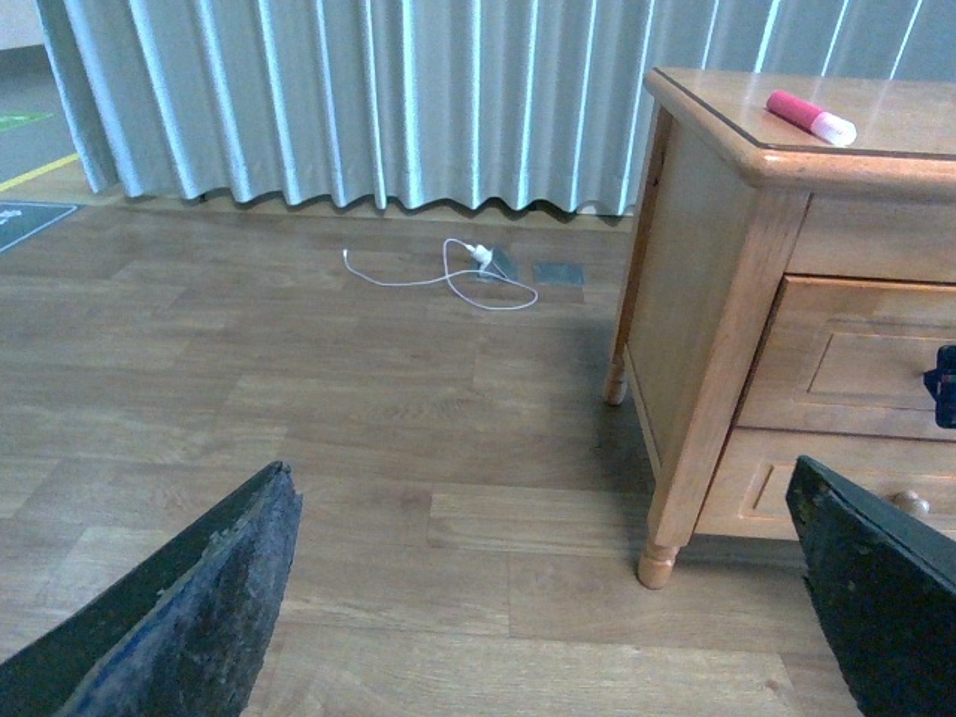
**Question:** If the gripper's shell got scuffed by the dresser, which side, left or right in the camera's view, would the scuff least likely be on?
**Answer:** left

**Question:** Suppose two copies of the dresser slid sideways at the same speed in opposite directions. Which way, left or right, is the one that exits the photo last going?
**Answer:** left

